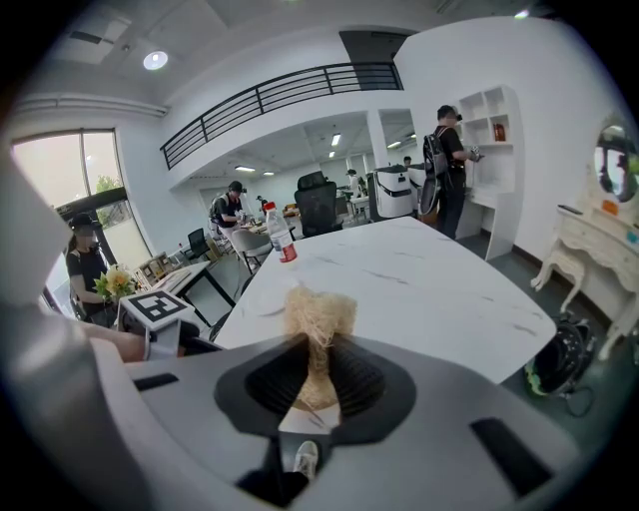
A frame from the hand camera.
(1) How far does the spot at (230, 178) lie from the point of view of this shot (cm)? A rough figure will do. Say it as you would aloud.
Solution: four hundred eighty-eight centimetres
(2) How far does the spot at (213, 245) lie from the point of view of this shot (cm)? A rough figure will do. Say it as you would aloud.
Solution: three hundred sixty-three centimetres
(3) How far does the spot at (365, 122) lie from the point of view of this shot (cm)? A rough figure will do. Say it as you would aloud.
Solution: two hundred ninety-three centimetres
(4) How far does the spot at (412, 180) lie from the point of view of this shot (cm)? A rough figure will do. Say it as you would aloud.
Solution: two hundred sixteen centimetres
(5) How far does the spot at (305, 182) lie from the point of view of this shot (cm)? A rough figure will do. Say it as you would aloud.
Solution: one hundred sixty centimetres
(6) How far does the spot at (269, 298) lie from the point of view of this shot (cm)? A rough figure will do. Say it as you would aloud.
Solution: thirty-nine centimetres
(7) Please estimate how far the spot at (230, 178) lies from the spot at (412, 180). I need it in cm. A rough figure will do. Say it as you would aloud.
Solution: six hundred two centimetres
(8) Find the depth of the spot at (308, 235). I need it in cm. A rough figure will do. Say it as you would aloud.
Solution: one hundred eighty centimetres
